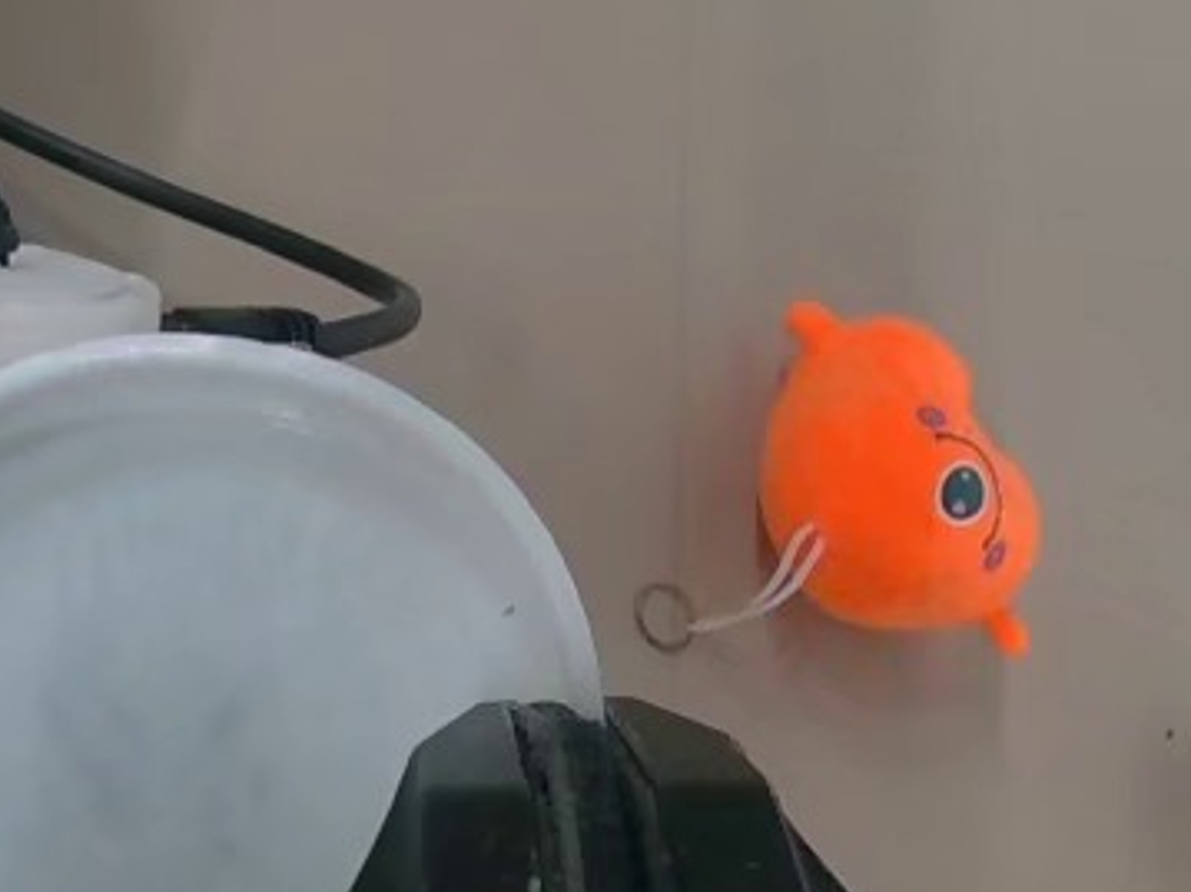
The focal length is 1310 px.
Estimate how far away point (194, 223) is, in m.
0.288
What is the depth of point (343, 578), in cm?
10.7
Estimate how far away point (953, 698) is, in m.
0.364
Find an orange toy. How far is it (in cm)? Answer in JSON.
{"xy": [900, 518], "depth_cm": 31.4}
